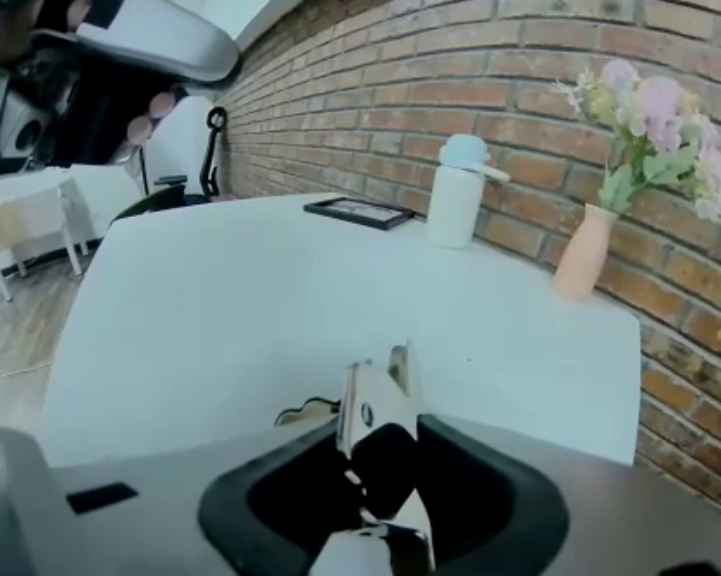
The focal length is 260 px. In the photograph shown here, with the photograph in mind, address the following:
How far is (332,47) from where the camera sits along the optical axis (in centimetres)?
61.5

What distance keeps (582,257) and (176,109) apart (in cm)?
309.9

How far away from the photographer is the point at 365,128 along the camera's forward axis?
23.91 inches

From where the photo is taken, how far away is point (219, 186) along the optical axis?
1982mm

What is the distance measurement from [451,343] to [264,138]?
135.0 centimetres

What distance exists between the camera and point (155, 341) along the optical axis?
0.619 feet

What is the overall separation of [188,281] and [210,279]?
2.6 cm

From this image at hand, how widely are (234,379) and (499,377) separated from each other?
7.59 inches

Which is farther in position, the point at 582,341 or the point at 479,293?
the point at 479,293

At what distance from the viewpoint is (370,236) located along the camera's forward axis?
426 mm

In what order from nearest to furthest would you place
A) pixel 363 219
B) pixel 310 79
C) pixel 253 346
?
pixel 253 346 < pixel 363 219 < pixel 310 79

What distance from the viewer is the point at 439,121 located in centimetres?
44.1

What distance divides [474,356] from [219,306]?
0.23m

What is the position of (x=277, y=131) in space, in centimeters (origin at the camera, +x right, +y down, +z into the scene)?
(-37.8, -68.3, 102.8)

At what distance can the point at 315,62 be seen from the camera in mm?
699

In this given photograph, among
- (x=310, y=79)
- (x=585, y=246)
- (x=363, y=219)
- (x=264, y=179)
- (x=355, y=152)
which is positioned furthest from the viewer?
(x=264, y=179)

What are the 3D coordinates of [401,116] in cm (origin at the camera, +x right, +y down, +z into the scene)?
(8.4, -38.5, 50.8)

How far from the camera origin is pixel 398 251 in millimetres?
378

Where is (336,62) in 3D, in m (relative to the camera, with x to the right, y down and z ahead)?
(-0.090, -0.663, 0.623)

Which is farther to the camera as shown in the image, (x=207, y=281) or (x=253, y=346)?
(x=207, y=281)

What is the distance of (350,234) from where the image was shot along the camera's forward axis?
42.7 centimetres

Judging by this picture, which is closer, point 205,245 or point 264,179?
point 205,245

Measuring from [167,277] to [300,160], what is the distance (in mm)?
790
